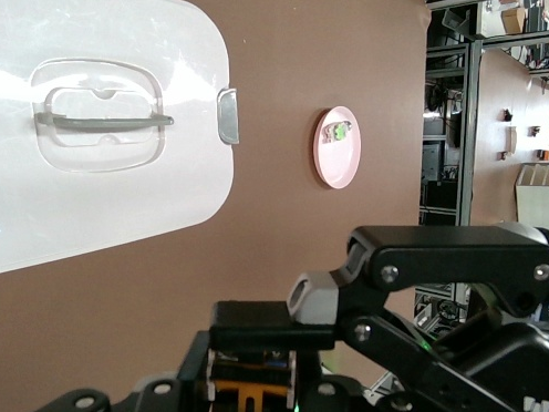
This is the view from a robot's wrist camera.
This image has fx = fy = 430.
The switch at x=339, y=132 nearer to the lens than the point at x=259, y=224? Reply YES or NO.
NO

From the point at x=111, y=65, how far is the switch at x=339, y=132? Tell me briefly.
Roughly 0.635m in a straight line.

Estimate depth: the point at x=447, y=253. Tell me briefly.
Maybe 0.133m.

Tell me the distance from the viewpoint to the point at x=496, y=284. Tell me briefly.
Estimated at 0.138m.

Find the depth of the point at x=111, y=65. Tell me briefly.
0.385m or so.

In this photo, does the point at x=371, y=26 lie less than 0.5m from the point the shot was taken from? Reply YES or NO.
NO

Tell me how far into the scene the point at x=34, y=31 sits, measured from the camera. Tell me briefly.
Roughly 0.333m.

need distance the point at x=259, y=224 to the point at x=447, y=253
Tell me briefly.
Approximately 0.668m.

